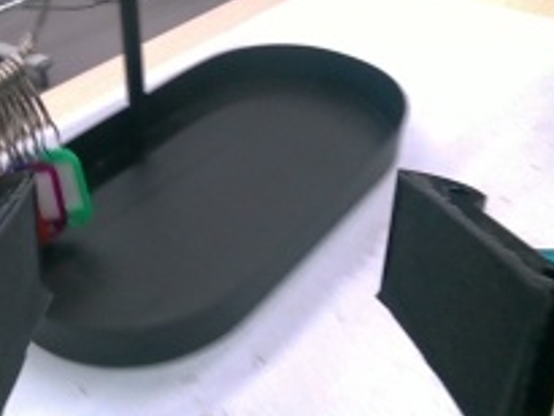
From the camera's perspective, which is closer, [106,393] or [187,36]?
[106,393]

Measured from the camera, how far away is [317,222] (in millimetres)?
316

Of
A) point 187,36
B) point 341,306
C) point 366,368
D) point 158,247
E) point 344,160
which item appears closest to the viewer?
point 366,368

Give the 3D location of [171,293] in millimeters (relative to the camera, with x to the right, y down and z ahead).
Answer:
(-55, 44, 300)

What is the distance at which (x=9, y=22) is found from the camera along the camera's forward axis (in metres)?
1.948

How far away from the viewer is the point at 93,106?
465 millimetres

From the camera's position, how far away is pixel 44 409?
24.6cm

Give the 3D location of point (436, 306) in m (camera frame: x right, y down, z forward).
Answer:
(0.024, 0.016, 0.099)

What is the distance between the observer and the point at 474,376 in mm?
90

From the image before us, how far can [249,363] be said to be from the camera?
0.899 ft

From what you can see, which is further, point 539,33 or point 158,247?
point 539,33

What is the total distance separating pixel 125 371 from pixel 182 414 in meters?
0.034

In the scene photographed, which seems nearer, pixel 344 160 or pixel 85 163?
pixel 85 163

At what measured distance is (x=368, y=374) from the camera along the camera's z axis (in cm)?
27.5

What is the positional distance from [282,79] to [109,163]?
15.6cm

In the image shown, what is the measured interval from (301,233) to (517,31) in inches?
13.87

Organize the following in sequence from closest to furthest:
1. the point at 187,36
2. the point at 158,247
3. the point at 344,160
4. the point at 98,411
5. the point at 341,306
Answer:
the point at 98,411 < the point at 341,306 < the point at 158,247 < the point at 344,160 < the point at 187,36

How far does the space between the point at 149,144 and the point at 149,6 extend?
75.73 inches

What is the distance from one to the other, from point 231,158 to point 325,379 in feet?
0.558

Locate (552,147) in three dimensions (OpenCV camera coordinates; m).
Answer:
(0.173, -0.039, 0.417)

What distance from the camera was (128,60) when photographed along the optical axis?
1.127 ft

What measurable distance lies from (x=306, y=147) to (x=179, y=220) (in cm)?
10.9

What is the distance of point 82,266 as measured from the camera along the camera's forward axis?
309mm
